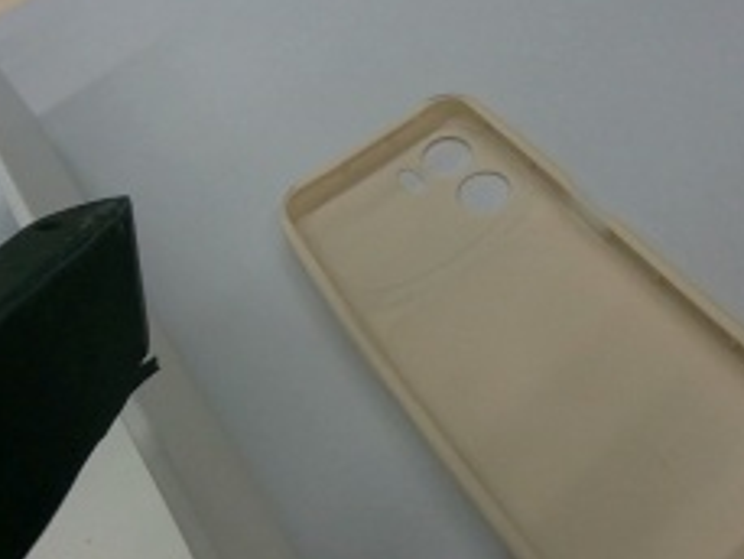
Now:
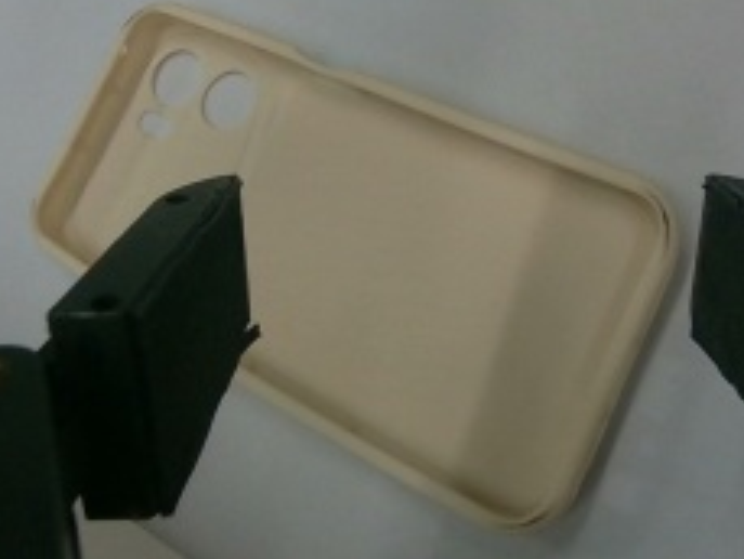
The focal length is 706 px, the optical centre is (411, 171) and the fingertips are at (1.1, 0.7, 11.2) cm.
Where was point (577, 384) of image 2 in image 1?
out of view
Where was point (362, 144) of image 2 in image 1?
[589, 279]
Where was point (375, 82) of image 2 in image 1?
[625, 236]
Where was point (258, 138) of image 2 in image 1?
[497, 234]
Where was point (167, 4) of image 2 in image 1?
[472, 101]
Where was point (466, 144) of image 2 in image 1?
[683, 318]
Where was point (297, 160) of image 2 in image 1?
[525, 266]
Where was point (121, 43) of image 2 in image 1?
[418, 112]
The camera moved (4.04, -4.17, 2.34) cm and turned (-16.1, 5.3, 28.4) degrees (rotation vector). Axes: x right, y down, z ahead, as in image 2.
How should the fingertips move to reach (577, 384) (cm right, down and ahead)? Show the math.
Same point in image 1: out of view, so can't triangulate
Depth ≈ 15.1 cm
Right of the camera = (x - centre x) · depth / focal length = (577 - 411) · 15.1 / 706 = 3.6 cm
Down from the camera = (y - centre y) · depth / focal length = (384 - 171) · 15.1 / 706 = 4.6 cm
From the fingertips = (right, down, depth) - fingertips = (3.6, 4.6, 15.1) - (1.1, 0.7, 11.2) = (2.5, 3.9, 3.9) cm
If I closed now, would that point be between the fingertips? no
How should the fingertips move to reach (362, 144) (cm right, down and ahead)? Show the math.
Same point in image 1: (589, 279)
Lens distortion: small
Corrected for the turn = (589, 279) rotated by (16.1, -5.3, -28.4) degrees = (506, 6)
Shift in x = 506 - 362 = 144 px
Pixels from centre = 506 - 411 = 95 px
Depth = (focal length · move right - pixels from centre · move ahead) / shift = (706 · 4.04 - 95 · 2.34) / 144 = (2852.24 - 222.3) / 144 = 2629.94 / 144 = 18.3 cm
Right of the camera = (x - centre x) · depth / focal length = (362 - 411) · 18.3 / 706 = -1.3 cm
Down from the camera = (y - centre y) · depth / focal length = (144 - 171) · 18.3 / 706 = -0.7 cm
From the fingertips = (right, down, depth) - fingertips = (-1.3, -0.7, 18.3) - (1.1, 0.7, 11.2) = (-2.4, -1.4, 7.1) cm
If I closed now, would that point be between the fingertips? no
